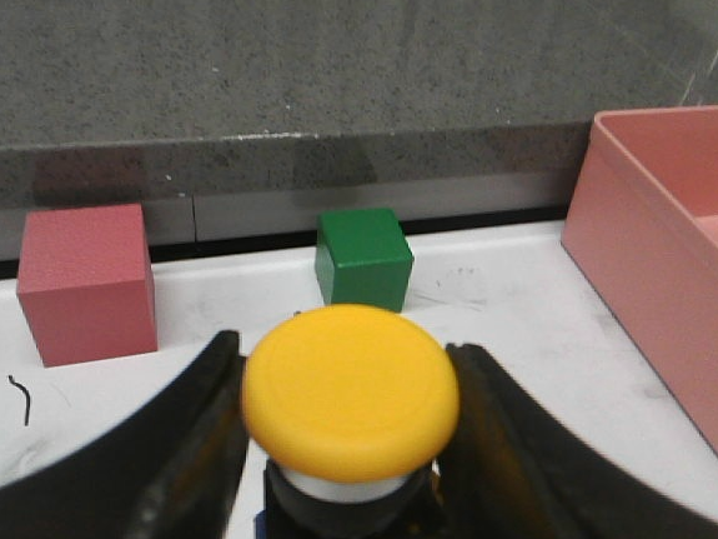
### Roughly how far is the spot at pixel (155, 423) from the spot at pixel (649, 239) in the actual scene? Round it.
Looks like 35 cm.

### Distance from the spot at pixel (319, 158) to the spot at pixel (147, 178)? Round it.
roughly 10 cm

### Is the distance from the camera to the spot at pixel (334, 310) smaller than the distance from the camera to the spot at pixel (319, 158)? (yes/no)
yes

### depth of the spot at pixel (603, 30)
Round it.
The camera is 53 cm from the spot at pixel (603, 30).

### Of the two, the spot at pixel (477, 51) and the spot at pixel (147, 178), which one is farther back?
Probably the spot at pixel (477, 51).

